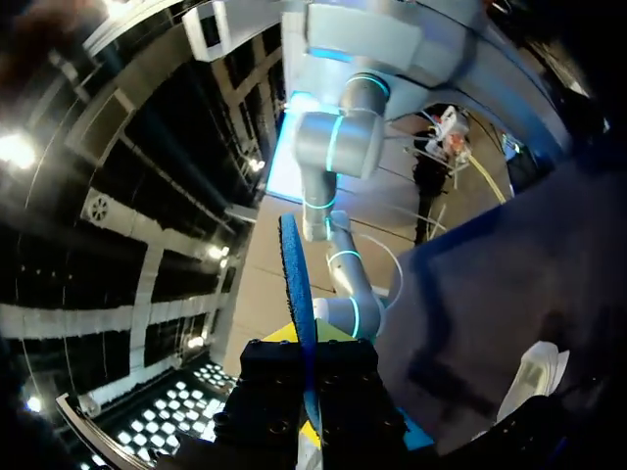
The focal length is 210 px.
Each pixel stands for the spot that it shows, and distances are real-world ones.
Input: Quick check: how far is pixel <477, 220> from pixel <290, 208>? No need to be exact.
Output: Approximately 1.9 m
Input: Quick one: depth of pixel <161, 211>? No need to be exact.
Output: Approximately 4.0 m
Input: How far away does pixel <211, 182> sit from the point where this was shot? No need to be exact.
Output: Approximately 5.3 m
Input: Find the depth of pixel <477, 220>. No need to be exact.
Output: Approximately 0.5 m
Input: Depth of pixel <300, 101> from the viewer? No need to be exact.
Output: Approximately 1.5 m
